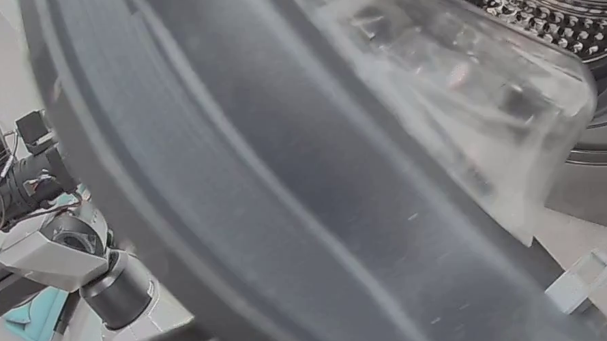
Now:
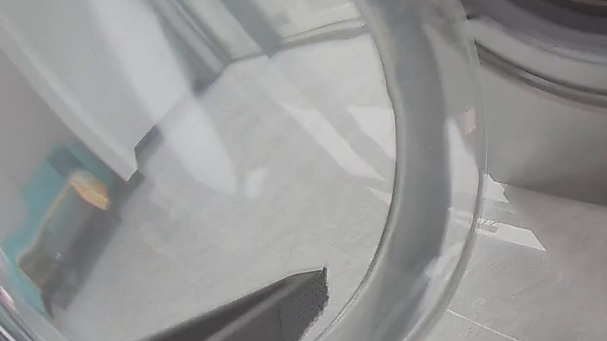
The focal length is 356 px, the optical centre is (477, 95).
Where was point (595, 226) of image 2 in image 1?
[539, 220]
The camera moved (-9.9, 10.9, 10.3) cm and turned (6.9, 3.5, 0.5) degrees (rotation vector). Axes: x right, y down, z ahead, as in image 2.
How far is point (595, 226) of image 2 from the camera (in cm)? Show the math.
Same point in image 1: (539, 220)
Lens distortion: too large to triangulate
Depth ≈ 50.5 cm
